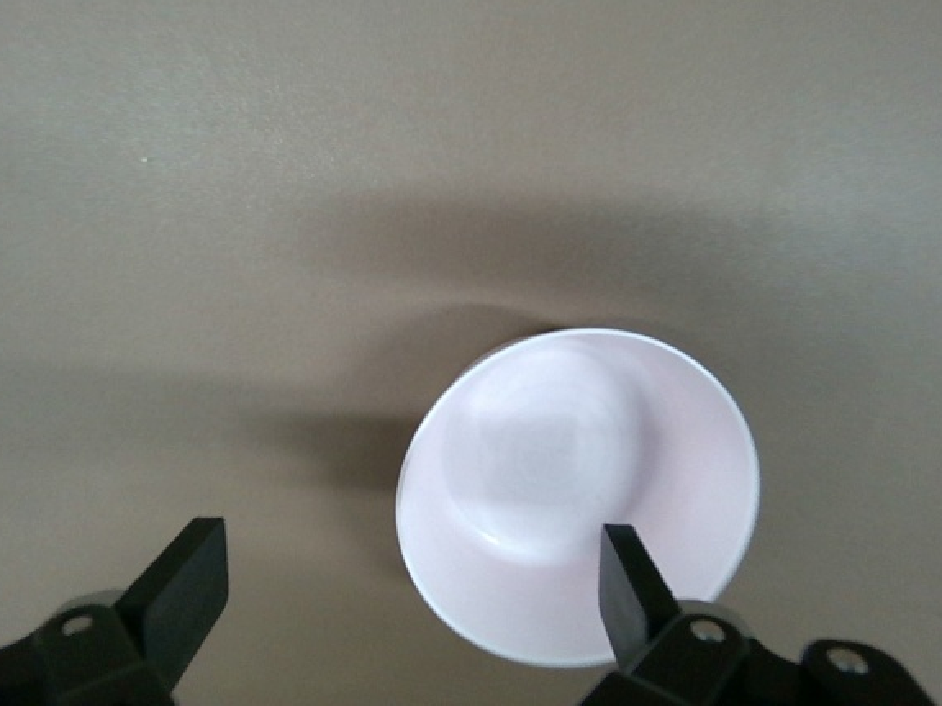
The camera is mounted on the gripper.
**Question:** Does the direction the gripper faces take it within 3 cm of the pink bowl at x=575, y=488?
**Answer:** No.

